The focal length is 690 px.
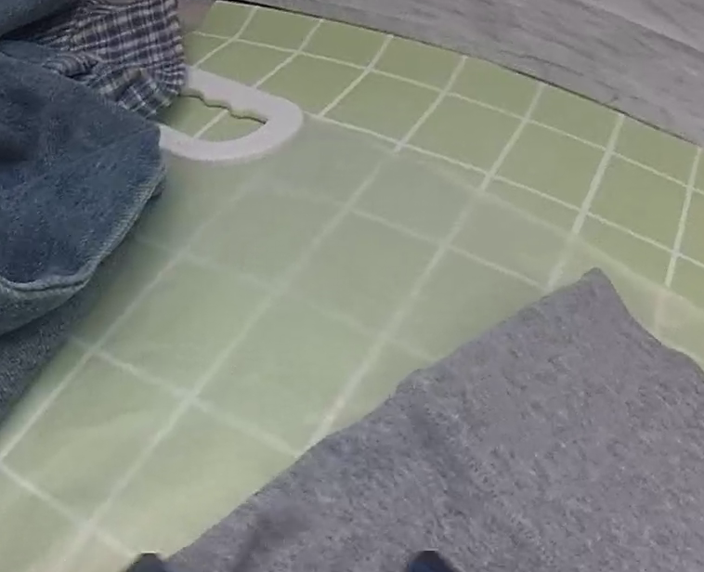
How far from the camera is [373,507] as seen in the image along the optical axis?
6.27 inches

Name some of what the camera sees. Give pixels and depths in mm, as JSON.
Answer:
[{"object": "checked garment", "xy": [133, 46], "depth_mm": 313}, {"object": "white handle cut-out", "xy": [235, 125], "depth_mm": 282}]

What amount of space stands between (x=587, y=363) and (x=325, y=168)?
0.123 meters

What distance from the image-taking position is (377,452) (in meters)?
0.169

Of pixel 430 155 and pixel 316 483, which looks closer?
pixel 316 483

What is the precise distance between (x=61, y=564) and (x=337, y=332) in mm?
103

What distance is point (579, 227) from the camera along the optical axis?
0.244 meters

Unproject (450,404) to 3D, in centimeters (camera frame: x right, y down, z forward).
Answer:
(2.6, 3.0, 17.8)

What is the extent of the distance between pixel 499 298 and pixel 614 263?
0.050m

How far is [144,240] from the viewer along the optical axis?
0.232 m

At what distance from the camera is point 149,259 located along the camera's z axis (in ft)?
0.742

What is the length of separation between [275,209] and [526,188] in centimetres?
9.5

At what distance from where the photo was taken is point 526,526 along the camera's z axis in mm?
157

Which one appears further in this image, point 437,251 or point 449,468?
point 437,251

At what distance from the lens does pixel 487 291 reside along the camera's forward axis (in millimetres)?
221

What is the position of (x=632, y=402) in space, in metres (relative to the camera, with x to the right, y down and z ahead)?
(0.079, 0.030, 0.181)

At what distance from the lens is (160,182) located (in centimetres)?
25.0

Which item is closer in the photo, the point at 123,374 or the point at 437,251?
the point at 123,374
